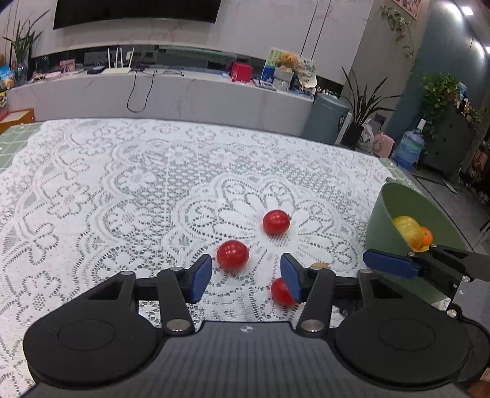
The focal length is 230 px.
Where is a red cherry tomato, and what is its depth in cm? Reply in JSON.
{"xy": [232, 256], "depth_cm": 21.0}
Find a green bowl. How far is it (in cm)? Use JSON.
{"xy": [397, 199], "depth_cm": 30.4}
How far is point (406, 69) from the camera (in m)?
1.562
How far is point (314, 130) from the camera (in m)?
1.474
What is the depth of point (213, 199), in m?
0.294
